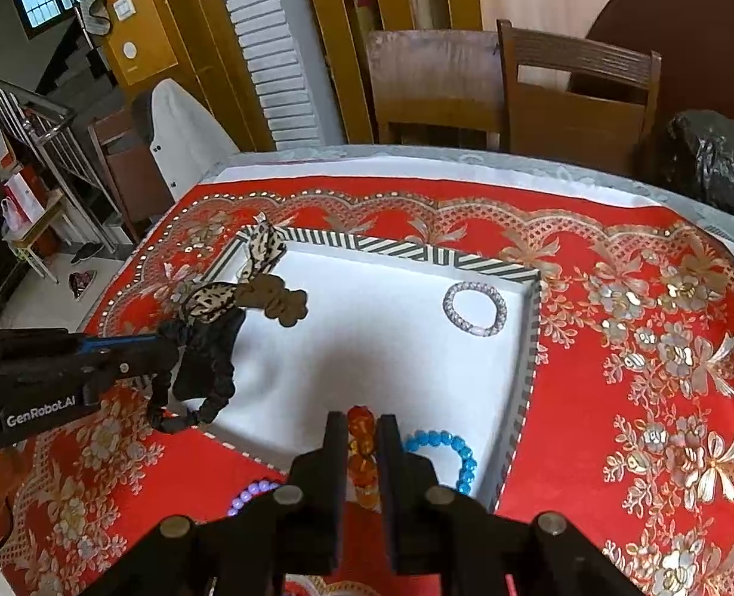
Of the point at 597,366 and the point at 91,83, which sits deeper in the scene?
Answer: the point at 91,83
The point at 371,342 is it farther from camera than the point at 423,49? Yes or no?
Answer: no
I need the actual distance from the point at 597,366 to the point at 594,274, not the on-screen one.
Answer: 11.3 centimetres
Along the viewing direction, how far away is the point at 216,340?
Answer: 32.3 centimetres
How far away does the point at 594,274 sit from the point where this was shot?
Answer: 33.3 centimetres
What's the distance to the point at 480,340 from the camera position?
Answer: 30.4 centimetres
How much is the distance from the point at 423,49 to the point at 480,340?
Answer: 79.1 centimetres
